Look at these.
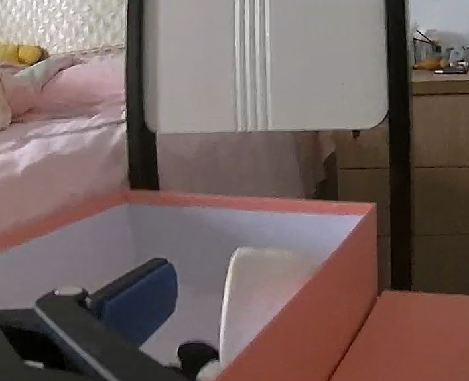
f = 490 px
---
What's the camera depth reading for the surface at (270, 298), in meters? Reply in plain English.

The camera is 0.297 meters from the surface at (270, 298).

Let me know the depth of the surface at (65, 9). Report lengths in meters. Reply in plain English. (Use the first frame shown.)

Roughly 1.543 meters from the viewpoint.

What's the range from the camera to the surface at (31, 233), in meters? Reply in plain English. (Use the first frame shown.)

0.450 meters.

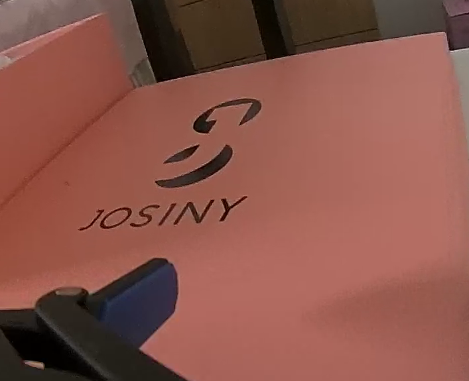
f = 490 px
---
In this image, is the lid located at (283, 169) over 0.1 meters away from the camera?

Yes.

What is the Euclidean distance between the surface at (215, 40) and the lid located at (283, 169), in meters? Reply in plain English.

I get 0.778 meters.

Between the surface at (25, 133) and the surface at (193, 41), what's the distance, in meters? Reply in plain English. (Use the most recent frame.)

Around 0.678 meters, point to point.

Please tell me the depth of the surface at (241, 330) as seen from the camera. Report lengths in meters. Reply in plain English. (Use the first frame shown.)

That's 0.295 meters.

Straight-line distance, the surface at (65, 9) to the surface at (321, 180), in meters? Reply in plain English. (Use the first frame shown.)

1.056 meters

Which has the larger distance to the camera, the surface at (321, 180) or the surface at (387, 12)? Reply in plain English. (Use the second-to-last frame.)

It would be the surface at (321, 180).

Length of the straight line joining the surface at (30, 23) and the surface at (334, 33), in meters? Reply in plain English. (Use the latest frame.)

Approximately 0.563 meters.

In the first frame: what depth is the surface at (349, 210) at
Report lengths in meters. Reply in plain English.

0.432 meters.

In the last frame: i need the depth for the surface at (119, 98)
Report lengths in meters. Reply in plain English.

Around 0.463 meters.

